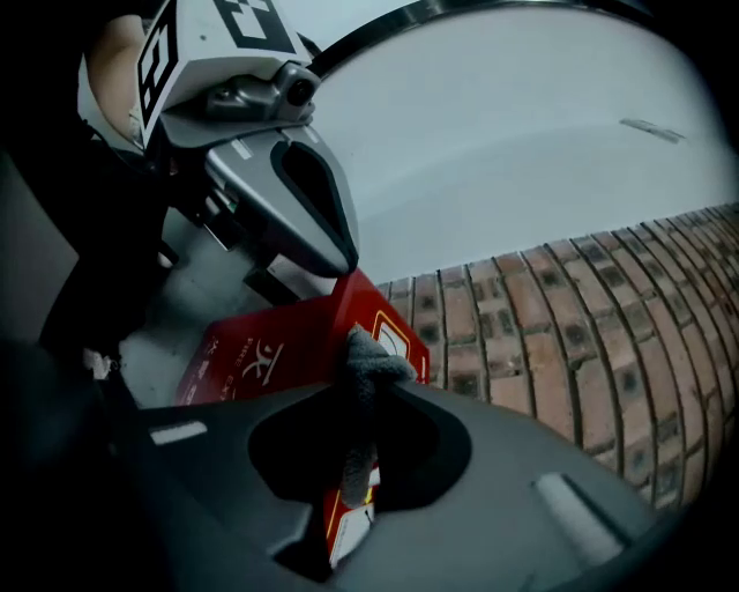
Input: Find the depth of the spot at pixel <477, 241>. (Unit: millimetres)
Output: 310 millimetres
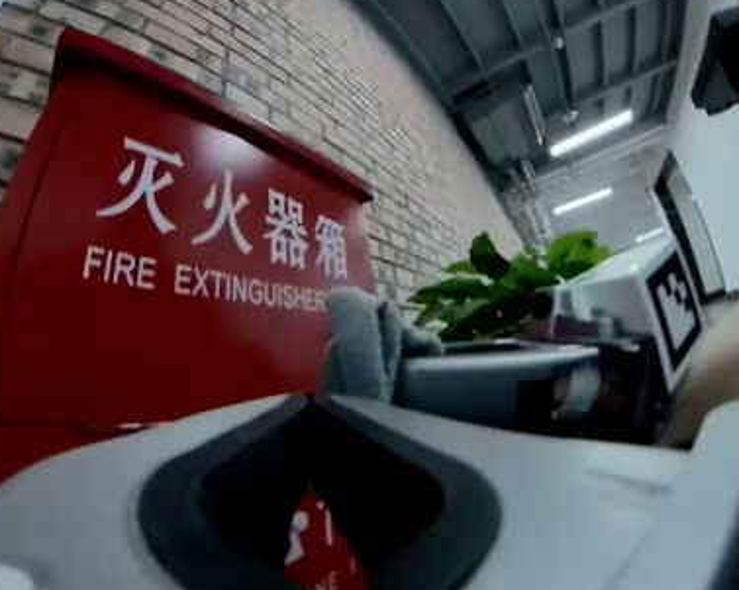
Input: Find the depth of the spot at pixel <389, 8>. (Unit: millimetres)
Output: 1727 millimetres
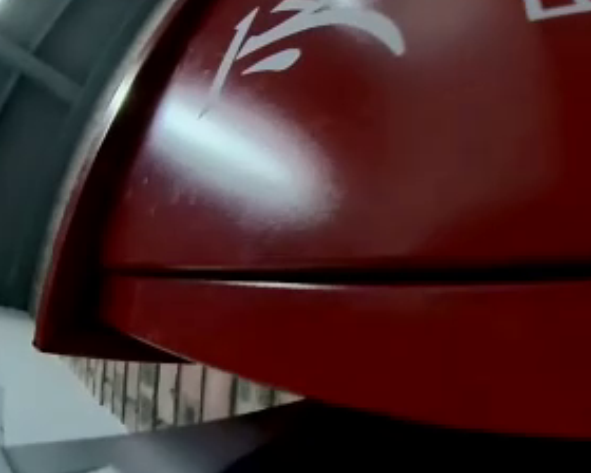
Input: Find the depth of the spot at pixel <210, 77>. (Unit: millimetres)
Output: 92 millimetres
